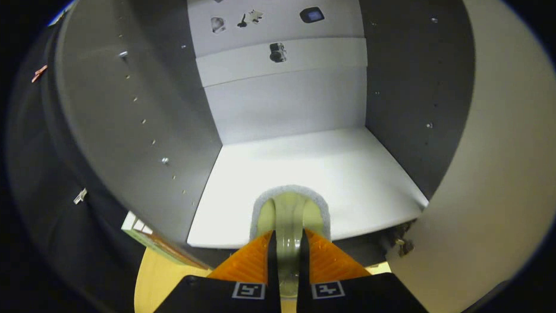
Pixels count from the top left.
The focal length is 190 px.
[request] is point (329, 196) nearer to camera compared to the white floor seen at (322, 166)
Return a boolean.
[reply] True
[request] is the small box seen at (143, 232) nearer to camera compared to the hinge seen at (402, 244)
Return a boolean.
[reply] False
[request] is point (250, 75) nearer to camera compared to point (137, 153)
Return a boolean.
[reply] False
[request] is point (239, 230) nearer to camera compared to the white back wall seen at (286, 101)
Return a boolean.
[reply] True
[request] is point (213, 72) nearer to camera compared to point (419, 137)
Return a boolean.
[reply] False
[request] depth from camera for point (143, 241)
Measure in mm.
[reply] 372
